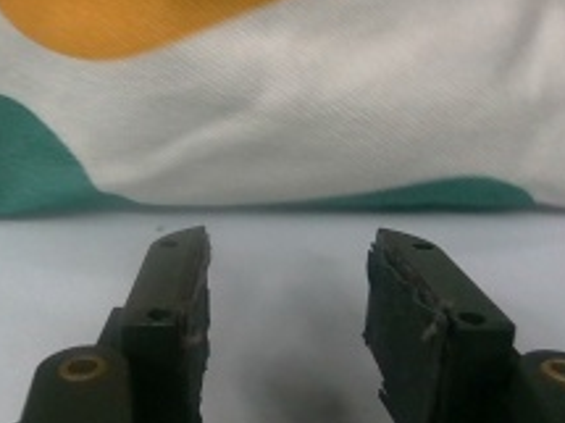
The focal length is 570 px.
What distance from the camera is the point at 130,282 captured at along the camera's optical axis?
0.446 feet

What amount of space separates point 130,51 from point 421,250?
0.064 meters

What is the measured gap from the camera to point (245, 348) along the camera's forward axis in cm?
12.8

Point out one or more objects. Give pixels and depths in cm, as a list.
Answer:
- bag (229,66): 10.9 cm

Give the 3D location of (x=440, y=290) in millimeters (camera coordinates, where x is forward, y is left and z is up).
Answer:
(80, -22, -11)

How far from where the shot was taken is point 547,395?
0.215 feet

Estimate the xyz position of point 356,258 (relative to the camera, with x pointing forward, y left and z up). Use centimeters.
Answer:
(14.2, -1.8, -1.2)

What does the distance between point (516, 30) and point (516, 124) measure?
0.061ft

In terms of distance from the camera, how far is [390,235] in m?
0.109

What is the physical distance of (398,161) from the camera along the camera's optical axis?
122mm

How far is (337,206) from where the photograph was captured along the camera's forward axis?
0.150 meters

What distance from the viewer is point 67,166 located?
12.5 cm

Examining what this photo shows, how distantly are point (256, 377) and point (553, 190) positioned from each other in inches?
3.13

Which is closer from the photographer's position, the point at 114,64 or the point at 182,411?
the point at 182,411

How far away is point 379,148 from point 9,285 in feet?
0.305

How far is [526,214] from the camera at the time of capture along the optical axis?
150 mm

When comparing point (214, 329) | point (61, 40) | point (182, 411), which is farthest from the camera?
point (214, 329)

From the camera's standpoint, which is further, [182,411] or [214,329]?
[214,329]
